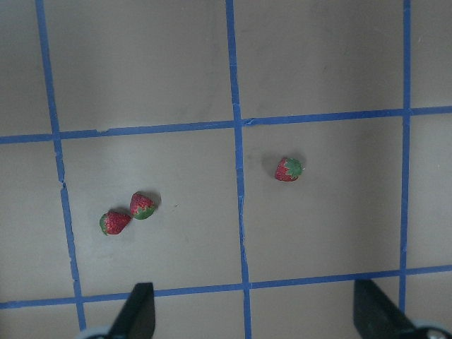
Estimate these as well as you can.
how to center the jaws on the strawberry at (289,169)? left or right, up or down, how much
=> right 6.7 cm, then up 3.0 cm
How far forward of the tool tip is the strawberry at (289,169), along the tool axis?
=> 27.6 cm
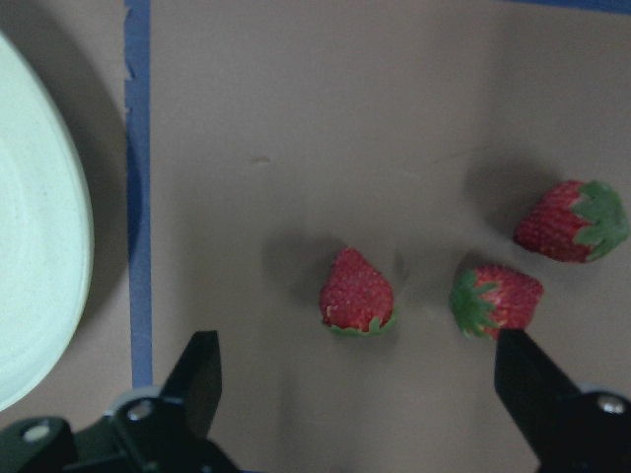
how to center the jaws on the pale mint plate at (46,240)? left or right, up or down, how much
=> left 12.3 cm, then up 3.0 cm
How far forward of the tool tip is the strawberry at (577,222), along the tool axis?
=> 1.3 cm
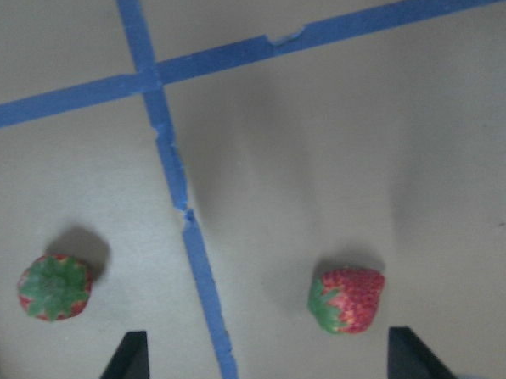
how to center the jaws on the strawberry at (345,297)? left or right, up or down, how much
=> right 3.7 cm, then up 1.0 cm
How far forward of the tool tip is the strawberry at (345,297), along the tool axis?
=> 1.9 cm
